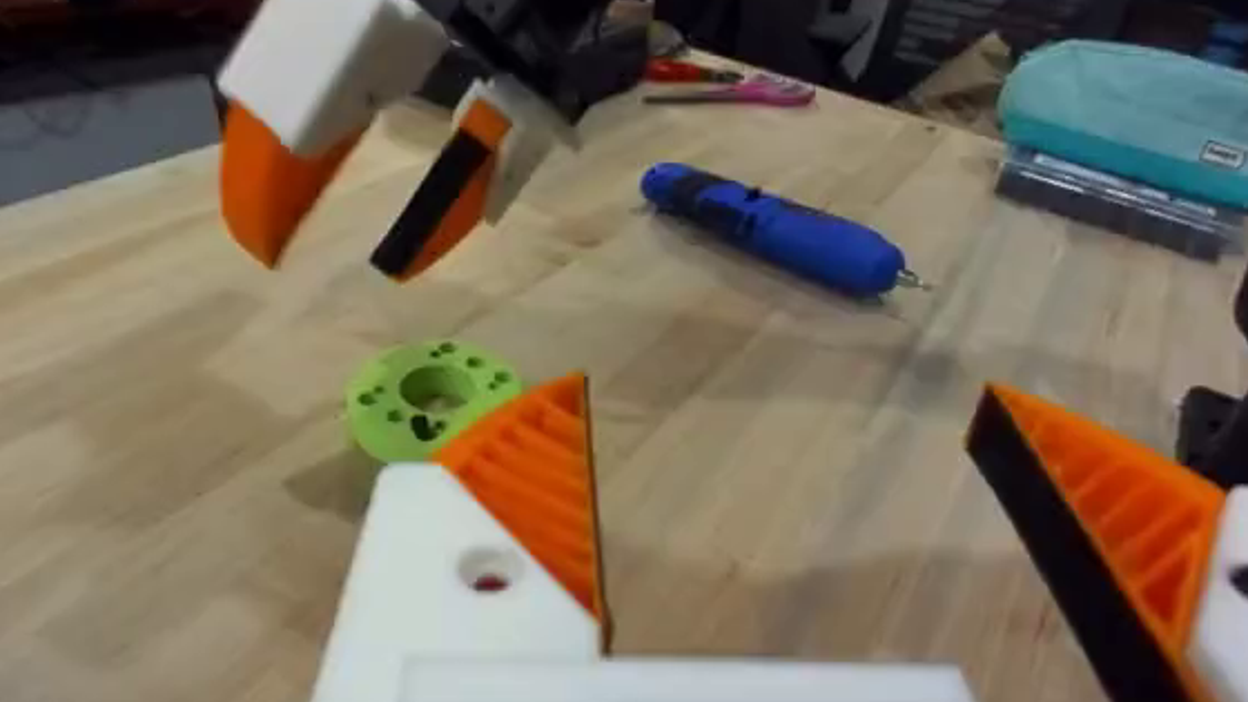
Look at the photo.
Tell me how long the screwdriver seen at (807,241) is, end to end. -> Taking its longest dimension, the screwdriver seen at (807,241) measures about 22.7 centimeters.
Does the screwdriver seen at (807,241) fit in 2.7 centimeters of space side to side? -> No
